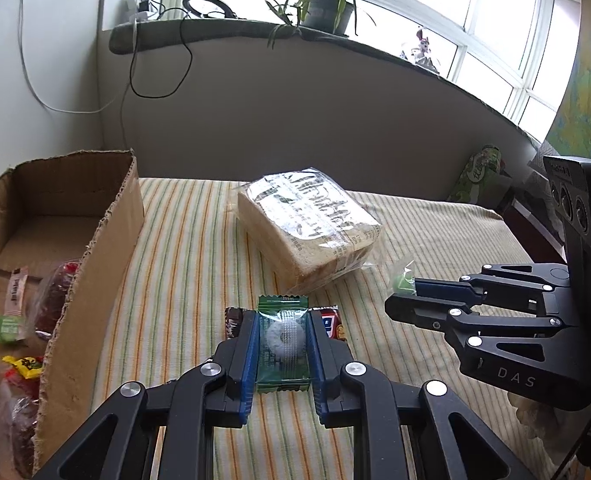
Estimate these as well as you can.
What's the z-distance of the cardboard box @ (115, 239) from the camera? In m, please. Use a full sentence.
The camera sees the cardboard box @ (115, 239) at a depth of 0.137 m.
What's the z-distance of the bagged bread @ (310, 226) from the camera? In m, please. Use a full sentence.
The camera sees the bagged bread @ (310, 226) at a depth of 0.194 m.
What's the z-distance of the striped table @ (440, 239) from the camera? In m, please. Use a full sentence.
The camera sees the striped table @ (440, 239) at a depth of 0.286 m.
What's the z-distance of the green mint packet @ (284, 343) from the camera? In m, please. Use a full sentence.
The camera sees the green mint packet @ (284, 343) at a depth of 0.110 m.
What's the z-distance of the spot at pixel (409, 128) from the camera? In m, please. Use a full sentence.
The camera sees the spot at pixel (409, 128) at a depth of 0.661 m.
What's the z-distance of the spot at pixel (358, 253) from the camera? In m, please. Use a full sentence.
The camera sees the spot at pixel (358, 253) at a depth of 0.193 m.
